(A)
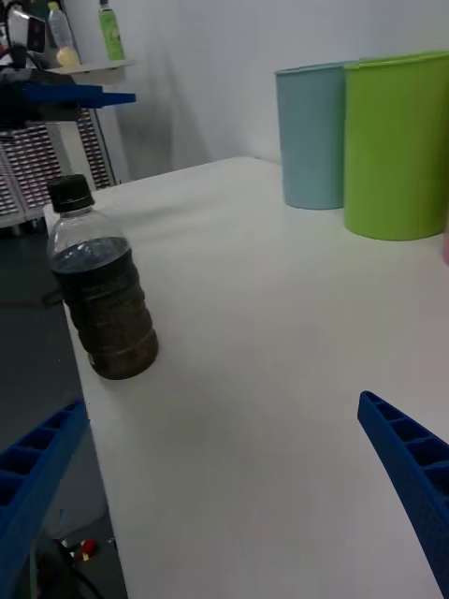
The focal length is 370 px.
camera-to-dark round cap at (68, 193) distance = 274 millimetres
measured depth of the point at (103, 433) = 299 millimetres
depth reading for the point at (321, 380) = 314 millimetres
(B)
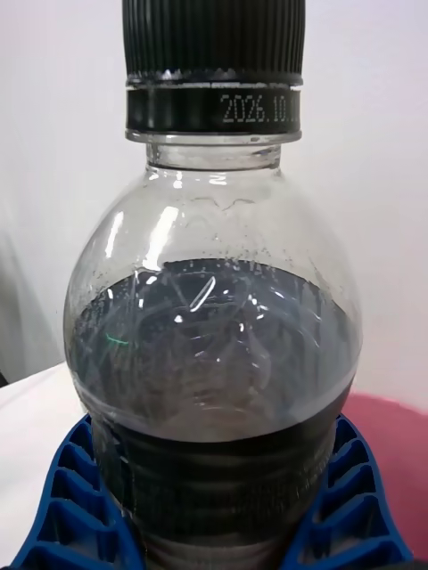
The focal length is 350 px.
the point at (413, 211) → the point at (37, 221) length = 888 millimetres
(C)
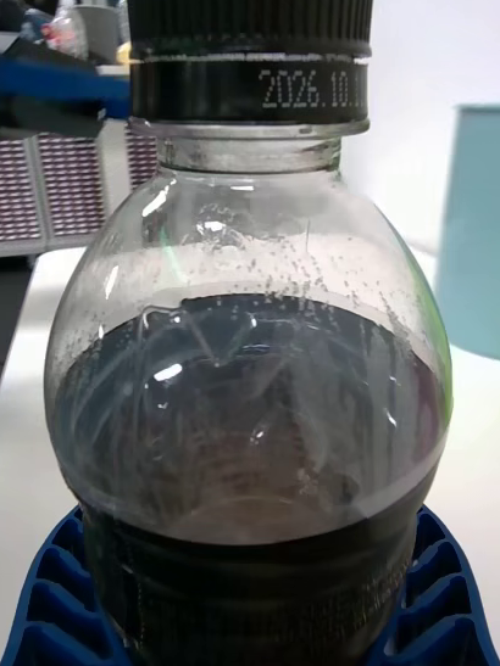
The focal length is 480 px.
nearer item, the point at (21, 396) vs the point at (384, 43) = the point at (21, 396)
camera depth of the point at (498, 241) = 407 millimetres
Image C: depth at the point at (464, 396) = 402 millimetres
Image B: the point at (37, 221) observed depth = 910 millimetres
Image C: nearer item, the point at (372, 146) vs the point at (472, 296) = the point at (472, 296)
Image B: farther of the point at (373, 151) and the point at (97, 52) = the point at (97, 52)
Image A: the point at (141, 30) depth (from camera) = 1540 millimetres
